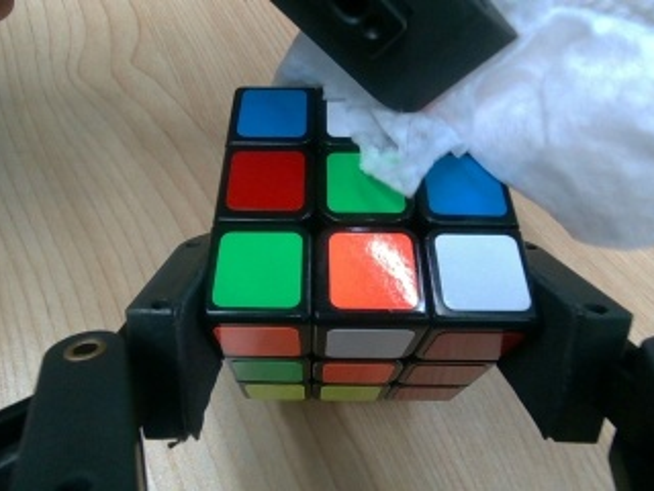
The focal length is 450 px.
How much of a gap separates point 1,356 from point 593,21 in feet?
0.576

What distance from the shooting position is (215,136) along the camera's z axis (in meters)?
0.189

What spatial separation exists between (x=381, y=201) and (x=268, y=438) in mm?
89

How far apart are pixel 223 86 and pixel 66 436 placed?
18.5 centimetres

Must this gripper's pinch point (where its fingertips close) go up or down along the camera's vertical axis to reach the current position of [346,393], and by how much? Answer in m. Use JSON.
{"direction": "down", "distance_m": 0.026}

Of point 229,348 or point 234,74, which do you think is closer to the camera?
point 229,348

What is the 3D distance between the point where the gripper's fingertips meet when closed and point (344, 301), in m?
0.049

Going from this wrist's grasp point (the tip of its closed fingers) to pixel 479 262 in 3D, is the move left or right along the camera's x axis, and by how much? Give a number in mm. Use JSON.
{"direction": "right", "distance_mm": 19}

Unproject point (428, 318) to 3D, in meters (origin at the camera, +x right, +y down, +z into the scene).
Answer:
(0.014, 0.010, 0.064)

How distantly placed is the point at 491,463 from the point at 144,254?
0.431 feet

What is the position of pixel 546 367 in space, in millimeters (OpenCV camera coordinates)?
(33, 18, 68)

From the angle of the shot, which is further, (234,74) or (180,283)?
(234,74)

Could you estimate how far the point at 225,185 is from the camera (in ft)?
0.243

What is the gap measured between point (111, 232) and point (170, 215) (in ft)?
0.073

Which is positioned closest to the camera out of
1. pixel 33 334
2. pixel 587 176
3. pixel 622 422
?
pixel 622 422

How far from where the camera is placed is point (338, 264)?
0.220ft

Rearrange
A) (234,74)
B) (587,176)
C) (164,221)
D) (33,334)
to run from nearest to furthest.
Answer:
(587,176)
(33,334)
(164,221)
(234,74)

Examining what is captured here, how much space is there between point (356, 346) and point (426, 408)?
79 millimetres

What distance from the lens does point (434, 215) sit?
73 millimetres

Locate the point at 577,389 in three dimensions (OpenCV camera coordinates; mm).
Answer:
(36, 21, 65)

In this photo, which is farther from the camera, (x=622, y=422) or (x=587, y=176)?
(x=587, y=176)

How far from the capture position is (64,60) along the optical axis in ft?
0.679

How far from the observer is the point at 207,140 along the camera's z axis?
18.7 cm

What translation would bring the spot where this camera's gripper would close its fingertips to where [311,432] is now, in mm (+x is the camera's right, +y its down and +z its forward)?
(-9, 49, 19)

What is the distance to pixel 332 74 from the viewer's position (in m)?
0.087

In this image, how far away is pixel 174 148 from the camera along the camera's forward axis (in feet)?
0.603

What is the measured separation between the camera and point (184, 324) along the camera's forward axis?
62mm
